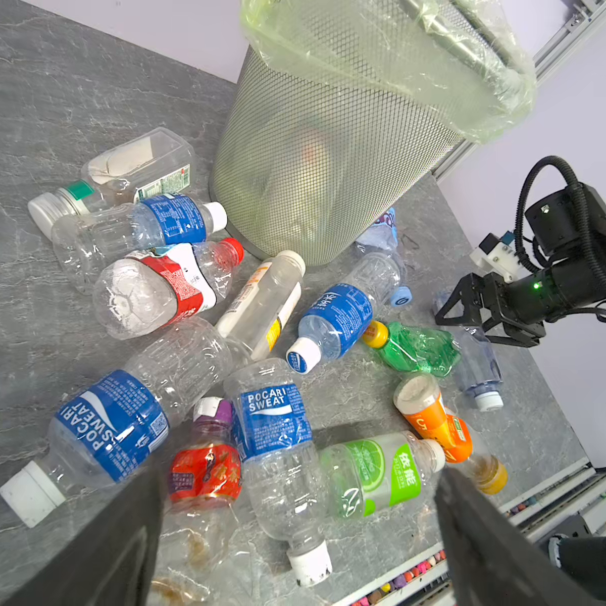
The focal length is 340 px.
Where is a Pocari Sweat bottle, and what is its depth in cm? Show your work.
Pixel: (337, 318)
Endpoints: (323, 294), (363, 333)
Size in the image = sqrt((363 - 323)^2 + (333 - 294)^2) = 56 px
True size ≈ 6.1 cm
Distance from the camera = focal length * true size / size in the image = 340 * 6.1 / 56 = 37.0 cm
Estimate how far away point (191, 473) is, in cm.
25.0
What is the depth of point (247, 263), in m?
0.43
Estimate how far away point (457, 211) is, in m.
0.91
